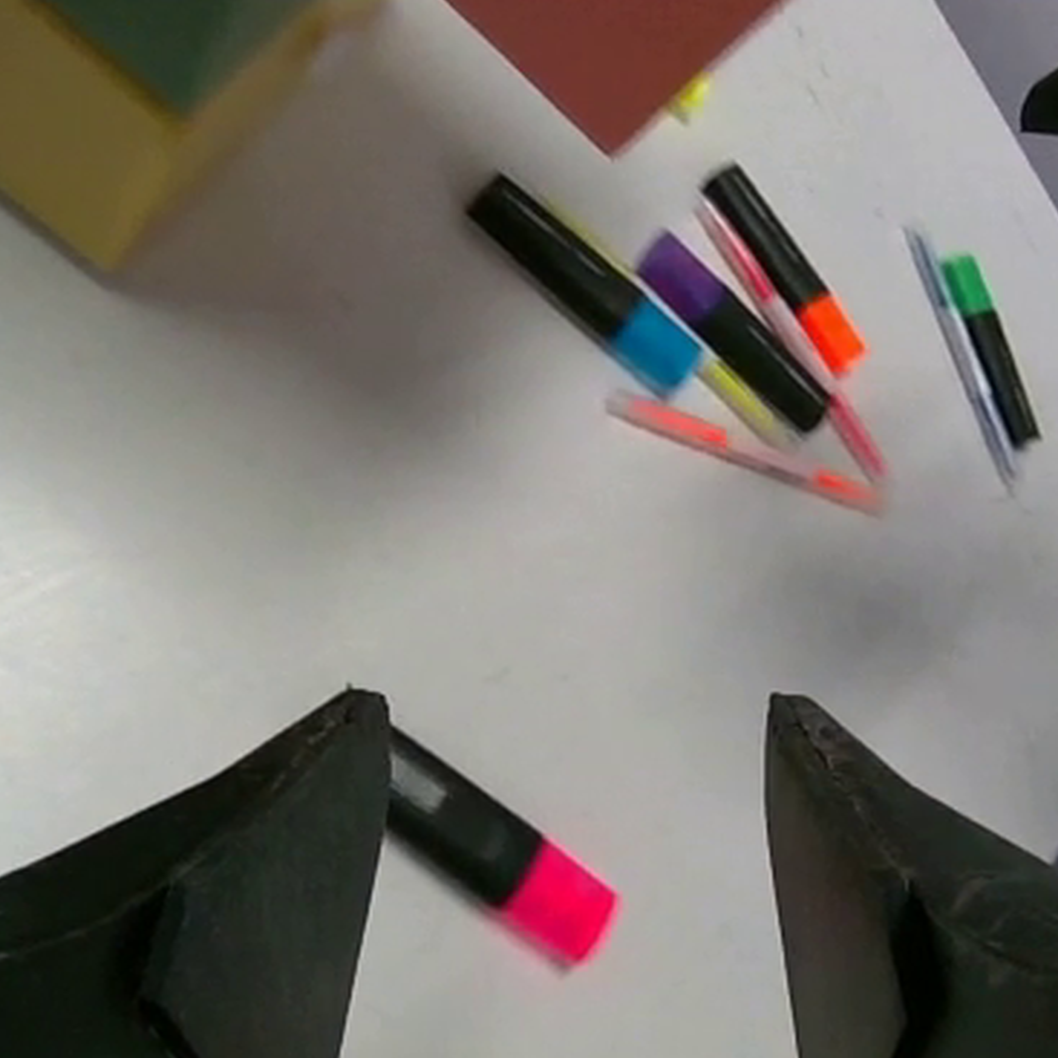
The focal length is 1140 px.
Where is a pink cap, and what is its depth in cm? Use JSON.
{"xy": [560, 909], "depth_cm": 33.8}
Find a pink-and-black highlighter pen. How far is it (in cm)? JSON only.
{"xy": [445, 817], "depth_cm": 32.5}
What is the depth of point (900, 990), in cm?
7.8
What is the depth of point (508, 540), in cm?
38.7
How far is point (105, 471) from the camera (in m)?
0.313
